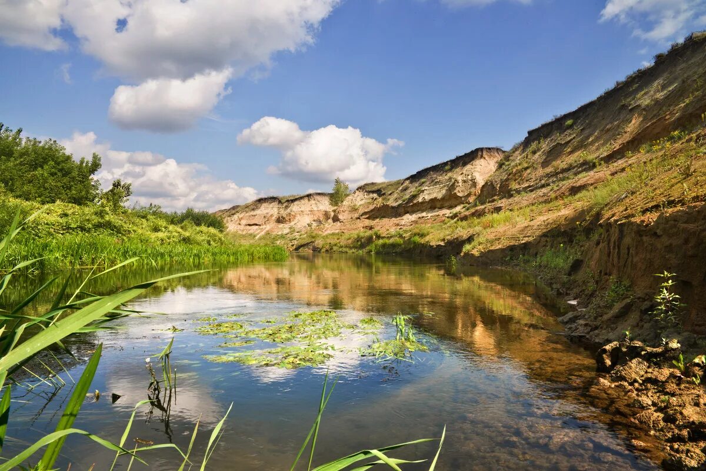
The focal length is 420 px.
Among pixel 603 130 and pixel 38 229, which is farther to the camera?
pixel 603 130

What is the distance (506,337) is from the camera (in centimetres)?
709

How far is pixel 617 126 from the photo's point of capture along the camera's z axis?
31109 millimetres

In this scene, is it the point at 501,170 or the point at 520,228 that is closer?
the point at 520,228

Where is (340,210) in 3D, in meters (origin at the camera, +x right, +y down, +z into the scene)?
(-2.22, -4.43, 73.12)

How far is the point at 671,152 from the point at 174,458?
822 inches

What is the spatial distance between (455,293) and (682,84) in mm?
24928

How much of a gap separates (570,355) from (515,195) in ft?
112

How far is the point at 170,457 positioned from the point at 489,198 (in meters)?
44.2

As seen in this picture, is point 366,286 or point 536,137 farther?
point 536,137

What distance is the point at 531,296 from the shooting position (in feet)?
38.2

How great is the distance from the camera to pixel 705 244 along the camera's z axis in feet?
18.0

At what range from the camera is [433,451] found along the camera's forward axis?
10.9 feet

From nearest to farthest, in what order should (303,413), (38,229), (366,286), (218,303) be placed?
(303,413) < (218,303) < (366,286) < (38,229)

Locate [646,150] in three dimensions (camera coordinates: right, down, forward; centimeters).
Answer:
(1662, -479, 2361)

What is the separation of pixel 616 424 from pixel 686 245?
3.40 metres

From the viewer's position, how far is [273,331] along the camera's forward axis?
739 cm

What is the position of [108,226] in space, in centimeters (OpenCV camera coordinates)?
(-1505, -54, 2570)

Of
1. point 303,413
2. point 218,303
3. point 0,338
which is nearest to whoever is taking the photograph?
point 0,338

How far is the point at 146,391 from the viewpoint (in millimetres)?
4422

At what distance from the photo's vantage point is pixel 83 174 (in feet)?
151

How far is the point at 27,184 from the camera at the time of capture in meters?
40.5

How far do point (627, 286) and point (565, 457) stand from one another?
5184 millimetres
